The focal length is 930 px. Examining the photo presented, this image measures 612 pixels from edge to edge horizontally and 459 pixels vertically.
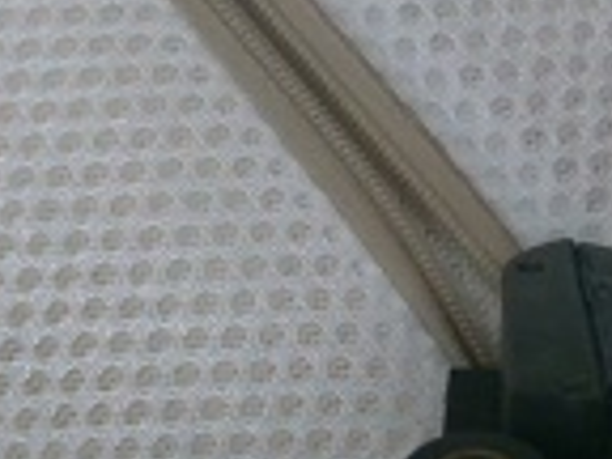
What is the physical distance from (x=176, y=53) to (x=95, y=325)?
0.127 feet

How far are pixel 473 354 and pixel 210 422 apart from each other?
0.040m

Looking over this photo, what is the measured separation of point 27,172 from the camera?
0.447ft

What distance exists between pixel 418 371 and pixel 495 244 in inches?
0.74

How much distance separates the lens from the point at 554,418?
73mm

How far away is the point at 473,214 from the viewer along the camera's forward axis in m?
0.117

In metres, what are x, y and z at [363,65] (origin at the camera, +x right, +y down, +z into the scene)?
(0.008, -0.022, 0.129)

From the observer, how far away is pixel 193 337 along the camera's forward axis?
12.8cm

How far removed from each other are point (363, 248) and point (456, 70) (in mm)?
29

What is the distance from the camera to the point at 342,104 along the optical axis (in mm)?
129

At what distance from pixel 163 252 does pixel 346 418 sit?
1.41 inches

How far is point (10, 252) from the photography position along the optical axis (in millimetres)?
135

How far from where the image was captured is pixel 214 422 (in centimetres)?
12.6

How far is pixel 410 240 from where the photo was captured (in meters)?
0.115

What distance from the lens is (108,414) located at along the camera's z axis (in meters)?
0.130

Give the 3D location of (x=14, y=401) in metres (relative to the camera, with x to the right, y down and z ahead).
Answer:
(-0.038, 0.023, 0.132)

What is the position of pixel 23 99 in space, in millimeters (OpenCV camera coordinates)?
(-38, -18, 138)

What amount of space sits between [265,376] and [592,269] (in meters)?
0.049
